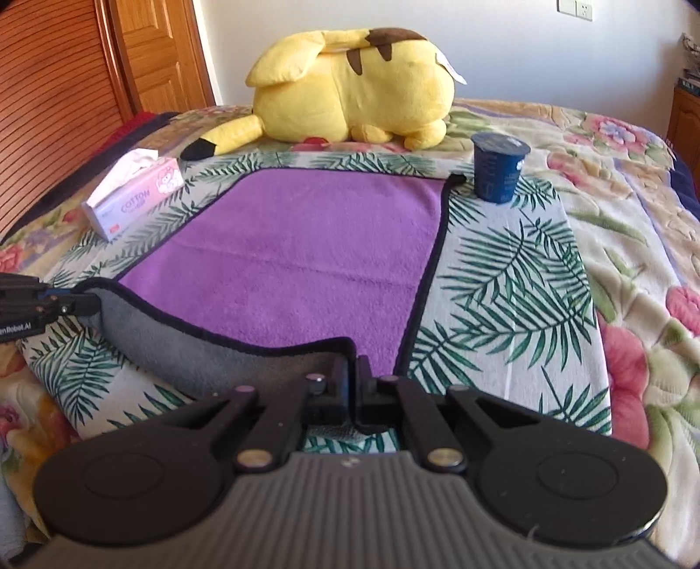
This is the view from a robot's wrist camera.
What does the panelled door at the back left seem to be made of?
It seems to be made of wood.
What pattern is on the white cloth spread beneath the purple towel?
Green palm-like leaves
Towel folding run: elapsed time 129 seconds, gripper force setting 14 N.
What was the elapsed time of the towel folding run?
The elapsed time was 129 seconds.
Is it the point at x=356, y=35 or the point at x=88, y=313 that's farther from the camera? Return JSON.
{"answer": "point at x=356, y=35"}
Work out how far the wooden door at x=153, y=53 is from the camera's viewpoint. Give it in mm. Return JSON.
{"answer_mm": 1070}
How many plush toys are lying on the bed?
Just one.
